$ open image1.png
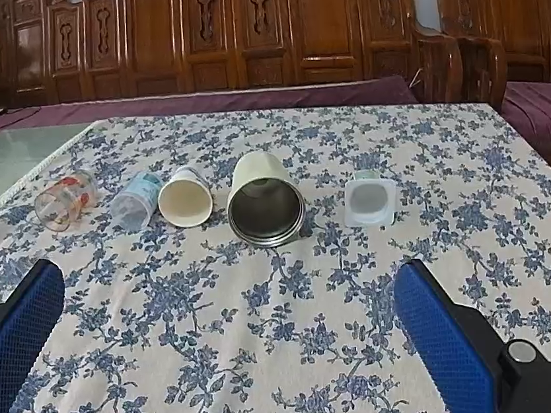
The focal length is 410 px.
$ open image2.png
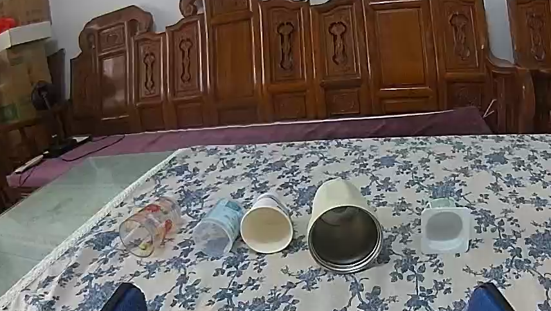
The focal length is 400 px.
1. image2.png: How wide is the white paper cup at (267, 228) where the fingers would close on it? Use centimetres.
7.5
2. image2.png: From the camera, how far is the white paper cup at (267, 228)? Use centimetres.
54.2
